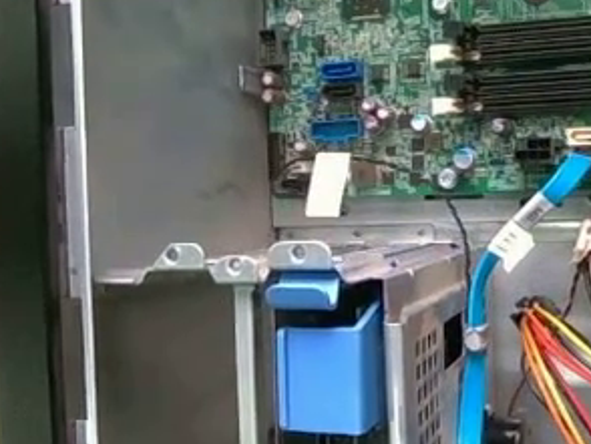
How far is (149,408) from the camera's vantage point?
0.908 ft

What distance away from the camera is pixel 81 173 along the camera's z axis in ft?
0.70

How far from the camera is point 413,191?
0.33m

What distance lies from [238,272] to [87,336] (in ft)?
0.14

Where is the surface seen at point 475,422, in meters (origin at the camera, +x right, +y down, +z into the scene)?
(0.060, 0.067, 0.261)

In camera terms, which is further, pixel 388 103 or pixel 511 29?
pixel 388 103

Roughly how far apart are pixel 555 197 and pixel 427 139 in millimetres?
79

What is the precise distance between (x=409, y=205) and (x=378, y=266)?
0.13m

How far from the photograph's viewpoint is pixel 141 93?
282 millimetres

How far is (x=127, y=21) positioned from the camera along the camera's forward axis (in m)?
0.28

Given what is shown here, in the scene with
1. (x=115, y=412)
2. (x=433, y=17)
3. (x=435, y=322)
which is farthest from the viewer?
(x=433, y=17)

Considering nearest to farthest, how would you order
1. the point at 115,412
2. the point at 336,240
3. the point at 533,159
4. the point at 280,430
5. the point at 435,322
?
the point at 280,430 < the point at 435,322 < the point at 115,412 < the point at 533,159 < the point at 336,240

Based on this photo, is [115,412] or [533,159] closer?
[115,412]

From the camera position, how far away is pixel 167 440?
28.6cm

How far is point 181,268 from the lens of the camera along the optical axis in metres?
0.21

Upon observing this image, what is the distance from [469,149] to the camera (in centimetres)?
31.8

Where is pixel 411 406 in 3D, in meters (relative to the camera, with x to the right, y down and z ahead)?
(0.031, 0.049, 0.210)

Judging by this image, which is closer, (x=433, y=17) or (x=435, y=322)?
(x=435, y=322)

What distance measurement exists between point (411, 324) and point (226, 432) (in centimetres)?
13.8

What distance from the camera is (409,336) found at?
0.688 ft

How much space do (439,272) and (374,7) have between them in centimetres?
13.8

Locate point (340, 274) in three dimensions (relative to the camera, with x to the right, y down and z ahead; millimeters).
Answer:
(11, 13, 196)
